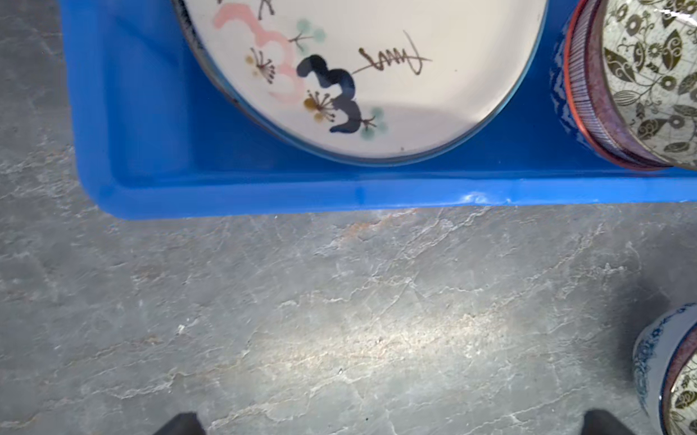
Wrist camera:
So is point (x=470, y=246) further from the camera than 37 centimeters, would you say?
No
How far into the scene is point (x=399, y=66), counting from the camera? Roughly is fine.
22 centimeters
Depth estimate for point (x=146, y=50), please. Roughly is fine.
19 centimeters
